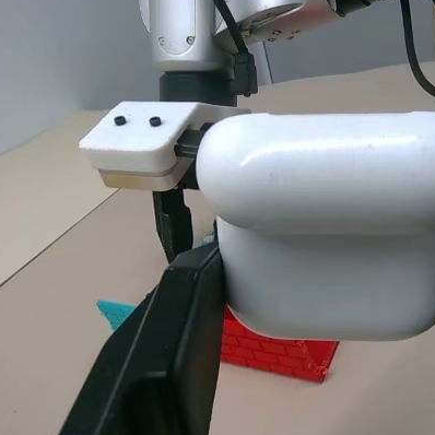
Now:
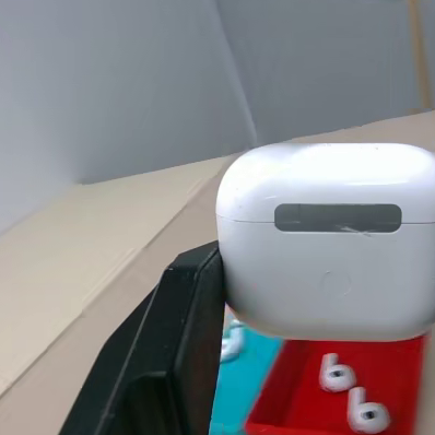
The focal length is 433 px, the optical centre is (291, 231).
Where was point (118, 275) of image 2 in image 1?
[101, 197]
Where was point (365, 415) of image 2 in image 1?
hidden
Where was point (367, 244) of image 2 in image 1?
moved
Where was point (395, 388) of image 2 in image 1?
hidden
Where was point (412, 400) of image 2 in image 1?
hidden
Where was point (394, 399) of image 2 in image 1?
hidden
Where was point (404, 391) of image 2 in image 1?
hidden
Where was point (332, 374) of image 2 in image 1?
hidden
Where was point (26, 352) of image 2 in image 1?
[10, 259]
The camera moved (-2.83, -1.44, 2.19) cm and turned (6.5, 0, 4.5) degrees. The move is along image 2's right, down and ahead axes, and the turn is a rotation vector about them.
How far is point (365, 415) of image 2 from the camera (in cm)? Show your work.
Match in image 1: hidden, so can't triangulate
Depth ≈ 21.6 cm
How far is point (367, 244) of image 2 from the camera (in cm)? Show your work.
Match in image 1: it moved, so can't triangulate
Depth ≈ 8.6 cm
